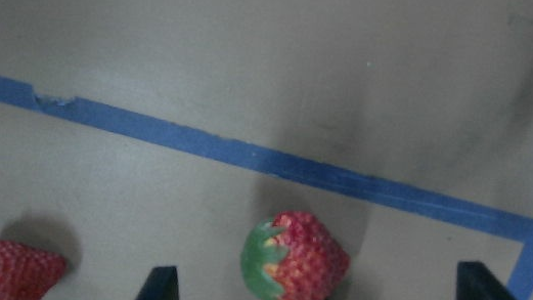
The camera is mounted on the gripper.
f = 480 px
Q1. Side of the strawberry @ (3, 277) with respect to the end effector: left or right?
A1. left

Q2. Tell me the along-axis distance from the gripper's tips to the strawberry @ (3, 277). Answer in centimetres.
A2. 0.6 centimetres

